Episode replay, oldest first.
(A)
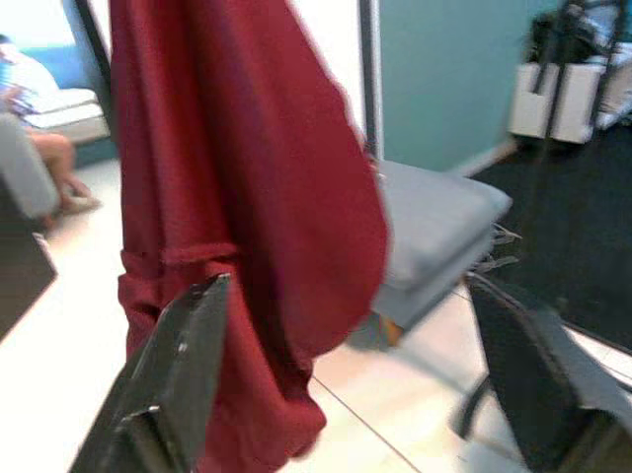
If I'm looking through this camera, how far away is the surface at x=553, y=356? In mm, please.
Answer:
Looking through the camera, the surface at x=553, y=356 is about 73 millimetres away.
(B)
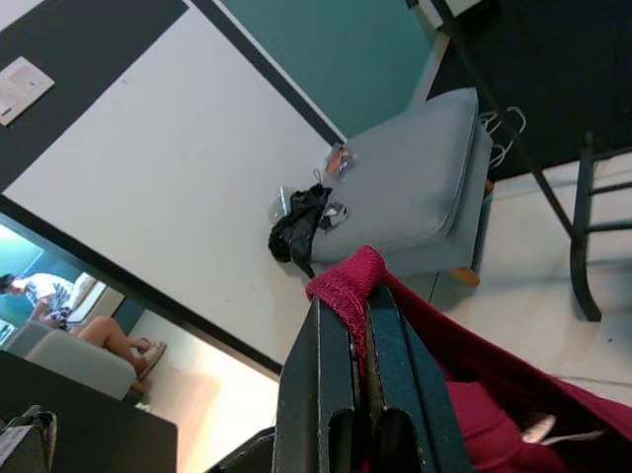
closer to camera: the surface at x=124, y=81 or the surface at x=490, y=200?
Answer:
Of the surface at x=124, y=81 and the surface at x=490, y=200, the shallower in depth is the surface at x=124, y=81.
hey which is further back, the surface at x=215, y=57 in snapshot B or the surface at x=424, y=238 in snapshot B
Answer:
Of the two, the surface at x=215, y=57 in snapshot B and the surface at x=424, y=238 in snapshot B, the farther is the surface at x=215, y=57 in snapshot B.
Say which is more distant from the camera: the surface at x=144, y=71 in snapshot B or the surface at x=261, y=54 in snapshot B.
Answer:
Of the pair the surface at x=144, y=71 in snapshot B and the surface at x=261, y=54 in snapshot B, the one farther out is the surface at x=261, y=54 in snapshot B.
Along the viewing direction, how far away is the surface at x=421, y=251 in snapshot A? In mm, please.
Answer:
The camera depth at the surface at x=421, y=251 in snapshot A is 907 millimetres.
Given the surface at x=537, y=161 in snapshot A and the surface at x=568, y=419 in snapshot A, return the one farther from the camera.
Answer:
Of the surface at x=537, y=161 in snapshot A and the surface at x=568, y=419 in snapshot A, the more remote from the camera is the surface at x=537, y=161 in snapshot A.
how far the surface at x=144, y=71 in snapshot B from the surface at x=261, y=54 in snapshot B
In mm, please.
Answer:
The segment joining the surface at x=144, y=71 in snapshot B and the surface at x=261, y=54 in snapshot B has a length of 406 millimetres.
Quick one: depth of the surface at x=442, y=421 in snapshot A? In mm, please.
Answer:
The surface at x=442, y=421 in snapshot A lies at roughly 923 millimetres from the camera.
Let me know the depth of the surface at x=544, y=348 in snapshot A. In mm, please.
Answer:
The z-distance from the camera to the surface at x=544, y=348 in snapshot A is 75 millimetres.
